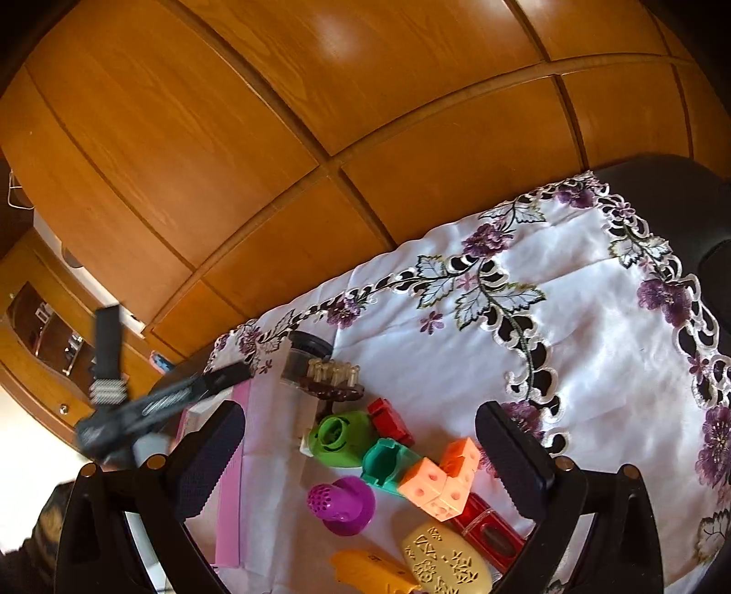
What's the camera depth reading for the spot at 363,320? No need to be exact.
The spot at 363,320 sits about 36 cm away.
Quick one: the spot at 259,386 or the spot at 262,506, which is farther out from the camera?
The spot at 259,386 sits farther back.
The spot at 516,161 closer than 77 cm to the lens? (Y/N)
Y
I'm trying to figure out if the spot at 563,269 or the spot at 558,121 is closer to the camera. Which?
The closer one is the spot at 563,269.
